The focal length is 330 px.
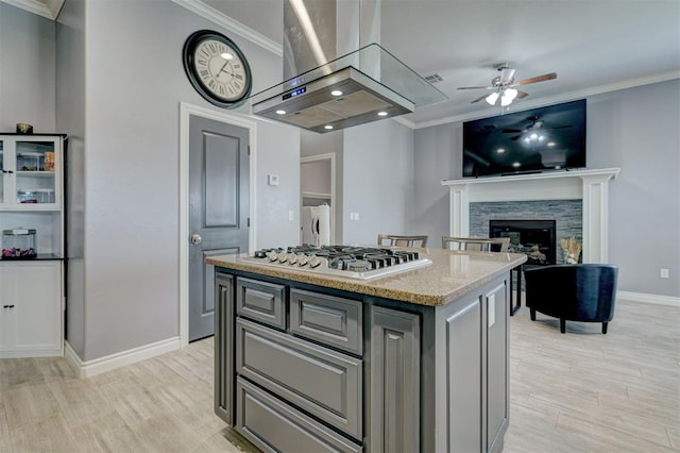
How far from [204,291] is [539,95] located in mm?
5225

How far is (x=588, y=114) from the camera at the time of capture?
465 cm

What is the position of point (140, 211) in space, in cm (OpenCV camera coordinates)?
(-153, -12, 251)

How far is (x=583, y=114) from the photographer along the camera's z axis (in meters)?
4.50

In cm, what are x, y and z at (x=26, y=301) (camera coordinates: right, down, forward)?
(-247, 59, 258)

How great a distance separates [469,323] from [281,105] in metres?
1.36

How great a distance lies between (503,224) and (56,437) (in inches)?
218

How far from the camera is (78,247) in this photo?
7.89ft

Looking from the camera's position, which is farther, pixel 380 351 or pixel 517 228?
pixel 517 228

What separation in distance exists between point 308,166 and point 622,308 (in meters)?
5.25

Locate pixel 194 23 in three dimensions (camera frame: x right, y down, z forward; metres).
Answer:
(-1.26, -1.75, 2.84)

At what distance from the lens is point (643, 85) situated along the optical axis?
14.0ft

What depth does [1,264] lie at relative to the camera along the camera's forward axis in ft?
8.21

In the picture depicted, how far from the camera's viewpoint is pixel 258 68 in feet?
11.0

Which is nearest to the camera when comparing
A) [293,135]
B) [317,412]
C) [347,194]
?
[317,412]

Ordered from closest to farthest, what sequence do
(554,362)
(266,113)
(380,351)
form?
(380,351) < (266,113) < (554,362)

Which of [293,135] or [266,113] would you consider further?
[293,135]

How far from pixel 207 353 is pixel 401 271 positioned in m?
2.10

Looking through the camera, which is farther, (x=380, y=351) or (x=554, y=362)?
(x=554, y=362)

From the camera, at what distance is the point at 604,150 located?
455 cm

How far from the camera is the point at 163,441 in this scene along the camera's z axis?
1633 mm

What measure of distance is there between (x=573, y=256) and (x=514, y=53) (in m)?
2.77

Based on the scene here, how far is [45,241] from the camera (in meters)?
2.86
